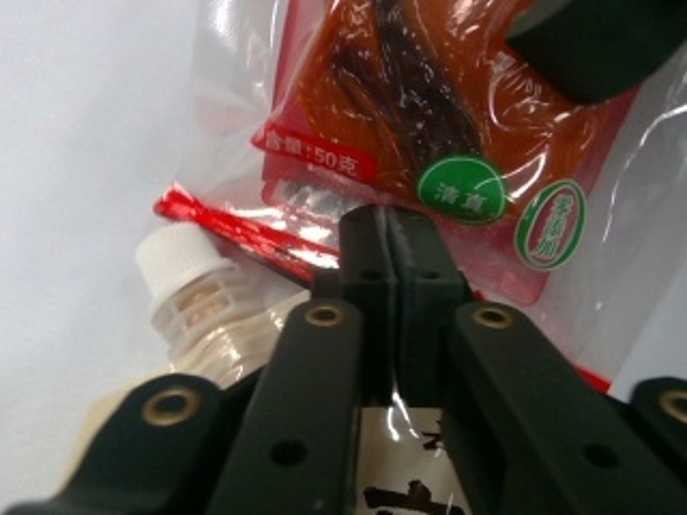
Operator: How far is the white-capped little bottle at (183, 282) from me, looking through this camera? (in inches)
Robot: approximately 3.6 inches
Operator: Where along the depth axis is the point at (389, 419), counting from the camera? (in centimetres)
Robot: approximately 8.3 centimetres
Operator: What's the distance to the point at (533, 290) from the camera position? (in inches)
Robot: approximately 4.0 inches
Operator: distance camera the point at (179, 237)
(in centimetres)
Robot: approximately 9.7 centimetres
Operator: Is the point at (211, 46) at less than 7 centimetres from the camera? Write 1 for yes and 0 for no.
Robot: 0
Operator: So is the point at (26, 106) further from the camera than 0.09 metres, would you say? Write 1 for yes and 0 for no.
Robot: 1
